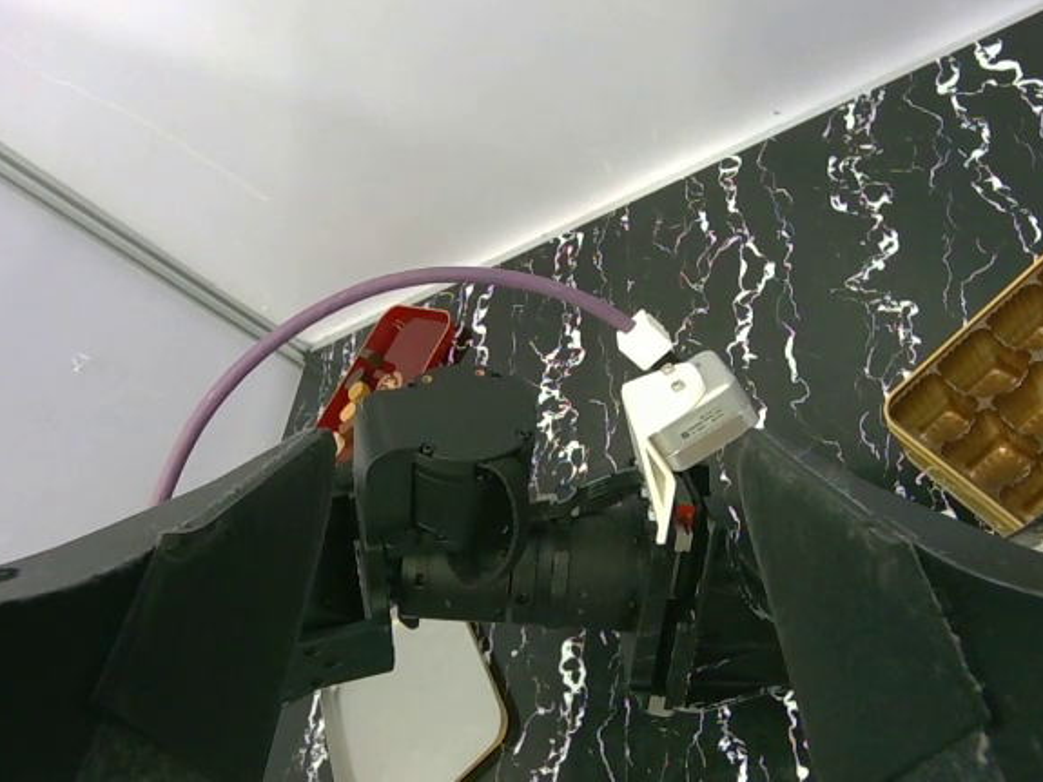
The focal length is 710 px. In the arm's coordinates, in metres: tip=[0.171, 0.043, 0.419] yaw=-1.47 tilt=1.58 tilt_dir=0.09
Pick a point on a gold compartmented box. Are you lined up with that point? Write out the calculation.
Gold compartmented box: at (1004, 414)
Going straight down, the gripper lands at: (961, 768)
Offset right in the picture ~ 0.100 m
Offset up in the picture ~ 0.187 m
Picture right, in the arm's axes = (cos(yaw), sin(yaw)) = (cos(-1.47), sin(-1.47)) = (0.101, -0.995)
Picture up, in the arm's axes = (-sin(yaw), cos(yaw)) = (0.995, 0.101)
Move = offset right * picture right + offset up * picture up = 0.100 * (0.101, -0.995) + 0.187 * (0.995, 0.101) = (0.196, -0.081) m
New position = tip + move = (0.171, 0.043) + (0.196, -0.081) = (0.367, -0.038) m
Length of the move = sqrt(0.196**2 + (-0.081)**2) = 0.212 m
Lined up (within 0.02 m)? 0.212 >= 0.02, so no
